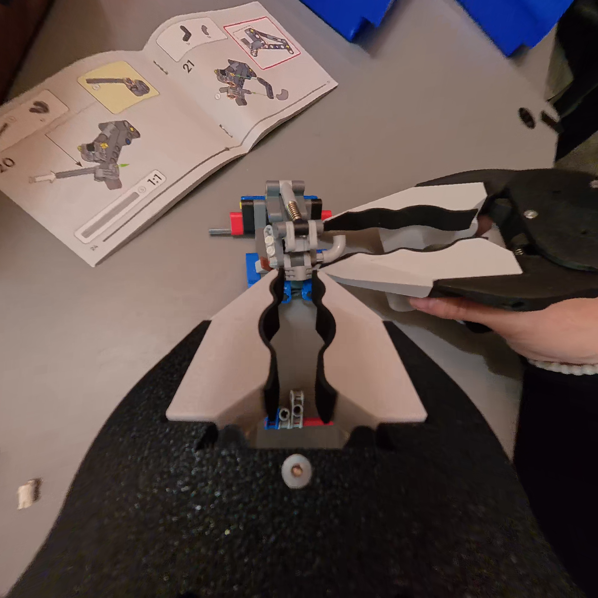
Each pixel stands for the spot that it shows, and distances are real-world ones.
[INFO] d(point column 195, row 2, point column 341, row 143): 0.167 m
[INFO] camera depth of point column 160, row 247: 0.163 m
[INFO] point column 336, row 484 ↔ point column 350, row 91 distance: 0.321 m
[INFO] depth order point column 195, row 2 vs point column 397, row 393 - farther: Point column 195, row 2
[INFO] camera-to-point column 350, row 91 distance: 0.252 m
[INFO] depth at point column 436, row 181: 0.166 m
